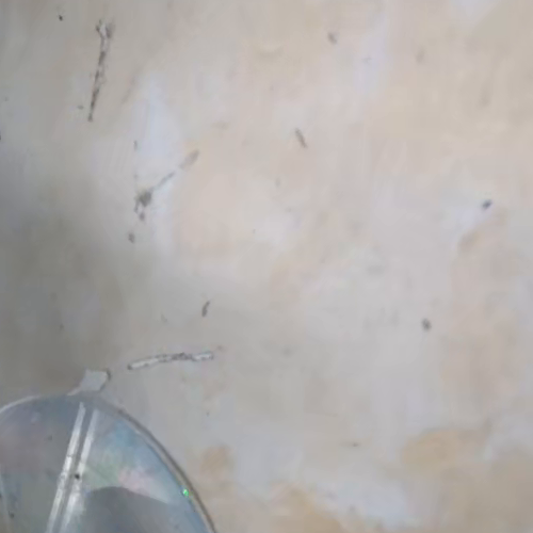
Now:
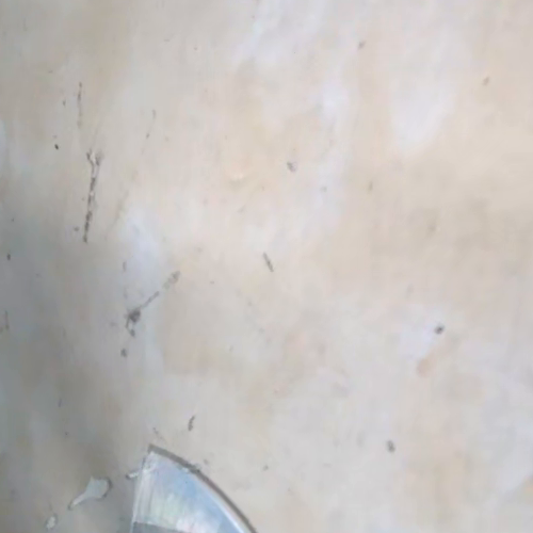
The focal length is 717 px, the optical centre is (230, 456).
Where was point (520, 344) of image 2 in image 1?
out of view
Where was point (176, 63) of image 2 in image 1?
out of view
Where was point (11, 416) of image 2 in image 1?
out of view
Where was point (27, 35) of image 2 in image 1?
out of view
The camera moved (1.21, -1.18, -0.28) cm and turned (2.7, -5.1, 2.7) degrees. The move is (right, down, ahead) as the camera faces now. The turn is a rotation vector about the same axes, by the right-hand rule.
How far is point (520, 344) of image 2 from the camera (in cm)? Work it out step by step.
In image 1: out of view, so can't triangulate
Depth ≈ 8.2 cm
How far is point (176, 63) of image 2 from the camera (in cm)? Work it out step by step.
In image 1: out of view, so can't triangulate
Depth ≈ 12.3 cm
